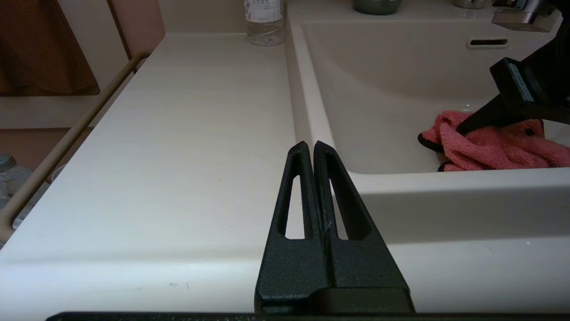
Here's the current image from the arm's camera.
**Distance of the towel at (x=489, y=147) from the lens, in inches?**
11.6 inches.

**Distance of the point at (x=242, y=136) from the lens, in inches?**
12.3 inches.

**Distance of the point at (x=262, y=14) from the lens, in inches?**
18.0 inches.

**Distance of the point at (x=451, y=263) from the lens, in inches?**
7.8 inches.

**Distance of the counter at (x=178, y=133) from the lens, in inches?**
12.3 inches.

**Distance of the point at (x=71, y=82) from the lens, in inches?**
22.3 inches.

